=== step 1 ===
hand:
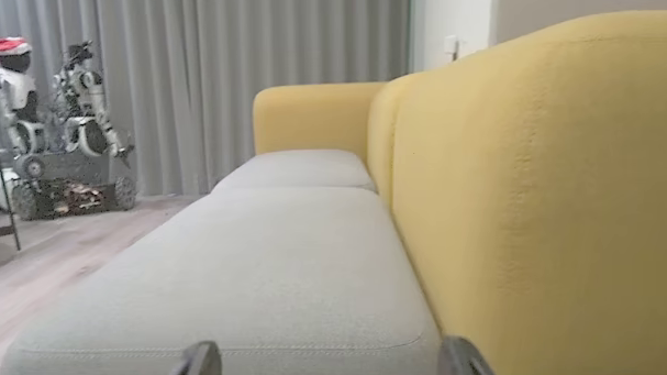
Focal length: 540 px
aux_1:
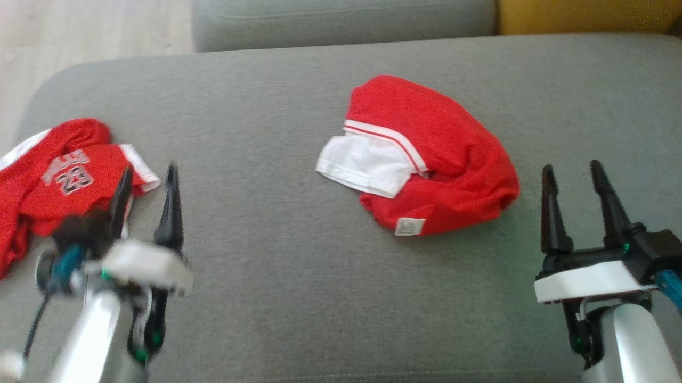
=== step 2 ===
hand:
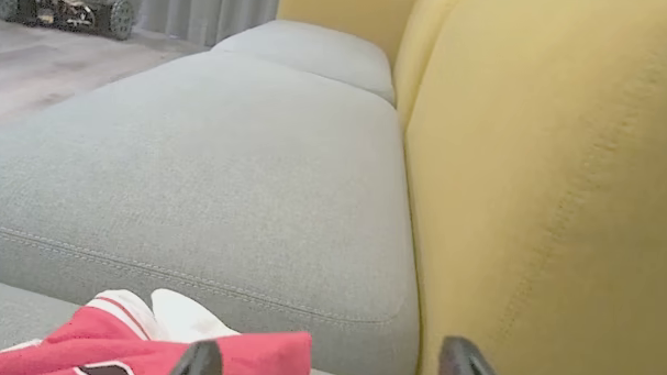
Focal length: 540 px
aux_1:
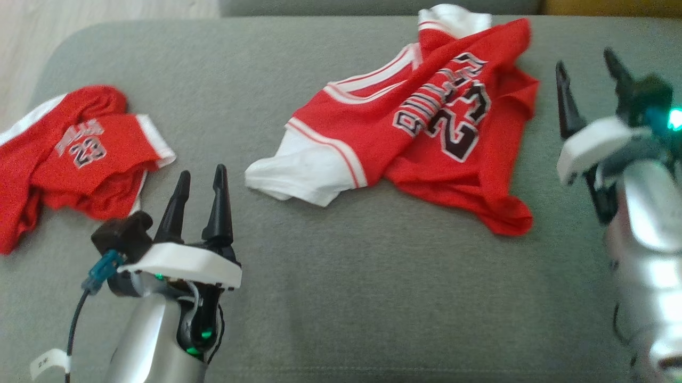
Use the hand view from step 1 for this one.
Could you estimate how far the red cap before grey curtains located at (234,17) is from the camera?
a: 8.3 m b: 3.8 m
b: 3.8 m
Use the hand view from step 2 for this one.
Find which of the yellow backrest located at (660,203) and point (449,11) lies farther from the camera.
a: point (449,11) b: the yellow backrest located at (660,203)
a: point (449,11)
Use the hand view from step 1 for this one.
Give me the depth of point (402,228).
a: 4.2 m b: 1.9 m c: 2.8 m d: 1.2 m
d: 1.2 m
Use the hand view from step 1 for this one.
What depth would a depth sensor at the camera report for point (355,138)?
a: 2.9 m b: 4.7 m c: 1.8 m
a: 2.9 m
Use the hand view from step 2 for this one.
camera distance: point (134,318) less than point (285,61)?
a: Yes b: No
a: Yes
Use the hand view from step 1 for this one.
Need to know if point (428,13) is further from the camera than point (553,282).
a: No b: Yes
b: Yes
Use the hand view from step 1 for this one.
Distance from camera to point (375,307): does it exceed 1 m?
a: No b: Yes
a: No
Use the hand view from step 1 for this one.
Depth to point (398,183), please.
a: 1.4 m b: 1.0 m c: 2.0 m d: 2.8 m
a: 1.4 m
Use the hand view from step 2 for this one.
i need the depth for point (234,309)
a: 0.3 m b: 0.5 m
b: 0.5 m
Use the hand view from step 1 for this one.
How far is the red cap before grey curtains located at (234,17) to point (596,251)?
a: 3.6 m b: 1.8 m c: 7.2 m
a: 3.6 m
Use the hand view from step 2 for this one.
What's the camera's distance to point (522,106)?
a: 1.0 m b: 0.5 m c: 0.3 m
b: 0.5 m
